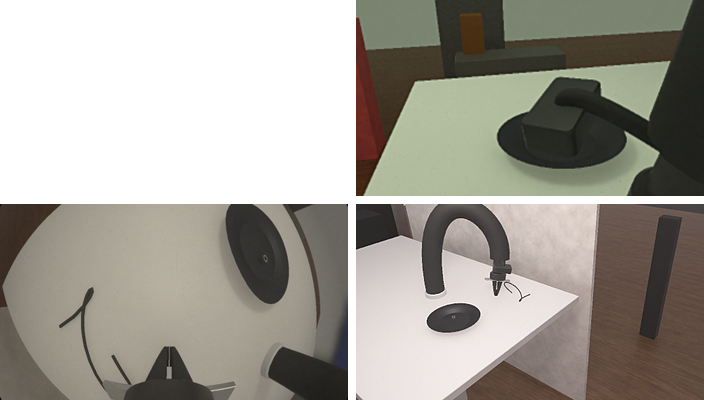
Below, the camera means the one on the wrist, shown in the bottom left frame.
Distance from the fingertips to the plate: 8.5 inches.
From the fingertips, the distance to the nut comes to 8.8 inches.
